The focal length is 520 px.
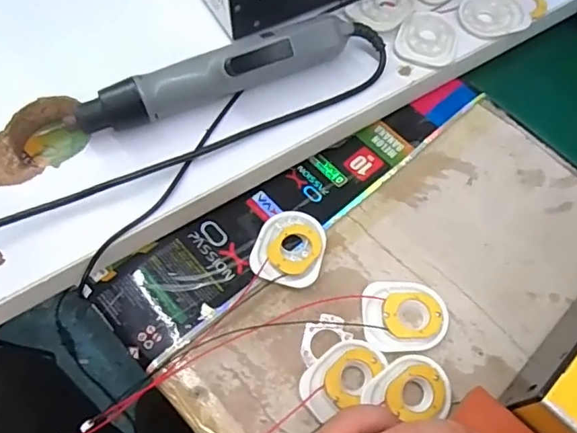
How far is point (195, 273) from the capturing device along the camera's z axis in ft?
1.203

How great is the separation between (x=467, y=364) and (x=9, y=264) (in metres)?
0.310

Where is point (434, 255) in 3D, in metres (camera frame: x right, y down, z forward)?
(0.108, 0.029, 0.378)

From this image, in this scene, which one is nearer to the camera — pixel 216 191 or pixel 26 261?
pixel 26 261

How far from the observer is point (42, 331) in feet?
3.445

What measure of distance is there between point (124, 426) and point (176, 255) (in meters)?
0.744

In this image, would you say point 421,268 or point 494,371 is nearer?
point 494,371

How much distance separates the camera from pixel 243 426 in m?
0.318

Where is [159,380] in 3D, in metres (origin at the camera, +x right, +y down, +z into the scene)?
(-0.083, 0.105, 0.330)

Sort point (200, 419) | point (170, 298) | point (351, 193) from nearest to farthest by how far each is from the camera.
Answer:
point (200, 419), point (170, 298), point (351, 193)

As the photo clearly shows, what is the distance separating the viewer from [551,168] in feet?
1.334

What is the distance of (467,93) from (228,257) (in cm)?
24.9

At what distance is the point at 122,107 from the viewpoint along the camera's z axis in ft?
1.211

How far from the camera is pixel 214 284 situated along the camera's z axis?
36.2 cm

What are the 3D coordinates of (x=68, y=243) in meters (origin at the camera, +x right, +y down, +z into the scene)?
(-0.145, 0.018, 0.347)

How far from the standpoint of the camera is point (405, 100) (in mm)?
434

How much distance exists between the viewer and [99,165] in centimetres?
38.2

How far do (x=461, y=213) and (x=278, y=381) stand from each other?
0.188 metres

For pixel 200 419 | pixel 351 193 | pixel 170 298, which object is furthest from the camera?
pixel 351 193

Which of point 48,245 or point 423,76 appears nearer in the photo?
point 48,245

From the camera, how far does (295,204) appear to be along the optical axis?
39.9 cm

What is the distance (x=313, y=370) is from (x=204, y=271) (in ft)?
0.344

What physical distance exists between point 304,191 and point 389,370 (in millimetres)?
151
